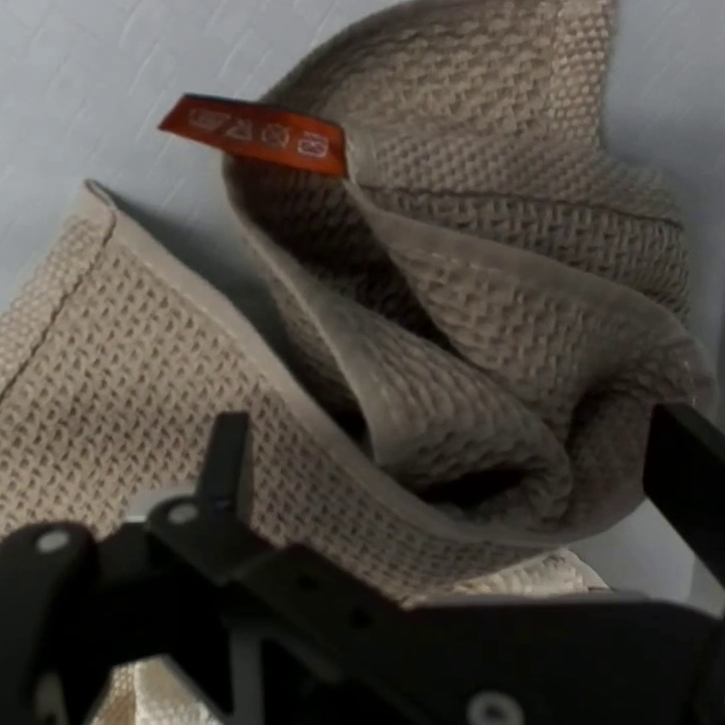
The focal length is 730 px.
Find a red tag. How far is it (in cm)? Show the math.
Pixel: (249, 129)
Edges: (169, 113), (344, 150)
Size in pixels = √((344 − 169)² + (150 − 113)²) = 179 px
Physical size ≈ 4.1 cm
Depth = focal length × physical size / size in pixels = 730 × 4.1 / 179 = 16.7 cm
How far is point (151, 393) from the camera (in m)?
0.192
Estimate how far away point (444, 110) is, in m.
0.194
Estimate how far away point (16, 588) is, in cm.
9.5
